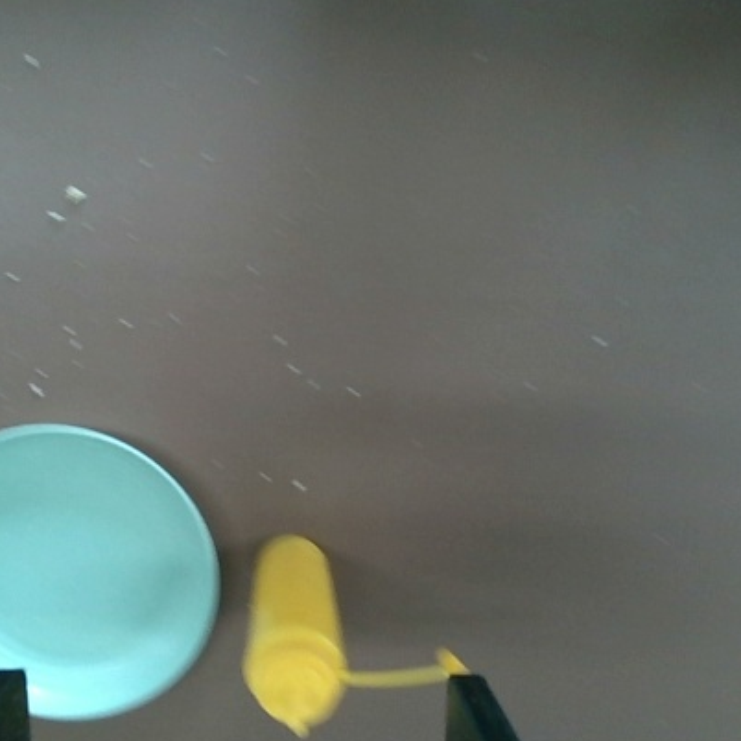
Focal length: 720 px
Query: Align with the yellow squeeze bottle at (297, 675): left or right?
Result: The answer is right.
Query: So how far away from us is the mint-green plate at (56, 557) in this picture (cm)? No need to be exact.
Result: I'd estimate 47 cm.
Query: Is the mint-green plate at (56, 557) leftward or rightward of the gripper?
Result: Left for the mint-green plate at (56, 557).
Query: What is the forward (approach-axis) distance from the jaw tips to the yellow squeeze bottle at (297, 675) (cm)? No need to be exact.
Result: Around 16 cm to go.
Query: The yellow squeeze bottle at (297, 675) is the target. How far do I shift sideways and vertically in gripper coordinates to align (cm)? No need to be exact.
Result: It's 1 cm to the right and 7 cm down.
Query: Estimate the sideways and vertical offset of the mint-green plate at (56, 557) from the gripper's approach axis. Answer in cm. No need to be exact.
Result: Aligning the claw with the mint-green plate at (56, 557) in the end effector's frame takes 14 cm to the left and 6 cm down.
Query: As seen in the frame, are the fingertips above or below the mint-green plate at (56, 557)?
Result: The fingertips appear below the mint-green plate at (56, 557) in the frame.
